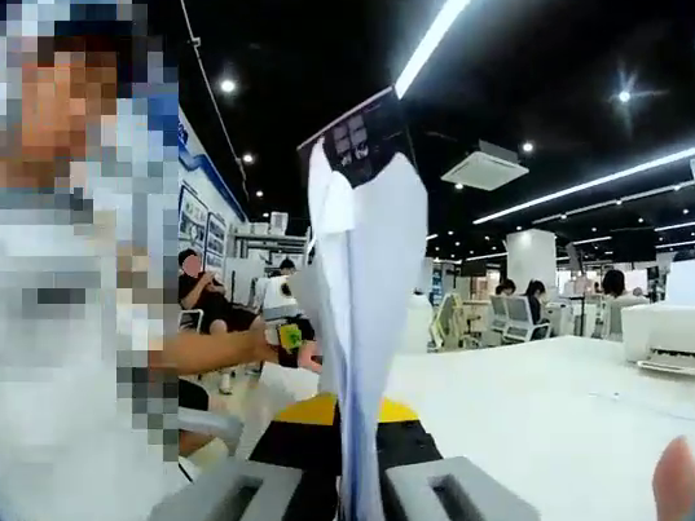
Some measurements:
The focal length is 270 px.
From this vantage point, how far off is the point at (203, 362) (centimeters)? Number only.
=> 40.2
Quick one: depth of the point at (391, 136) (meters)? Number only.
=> 0.813
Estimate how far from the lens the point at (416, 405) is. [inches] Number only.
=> 15.1
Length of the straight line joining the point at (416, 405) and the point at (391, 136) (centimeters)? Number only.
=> 76.7
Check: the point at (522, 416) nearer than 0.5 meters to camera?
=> yes
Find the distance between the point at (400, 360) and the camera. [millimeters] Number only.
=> 685
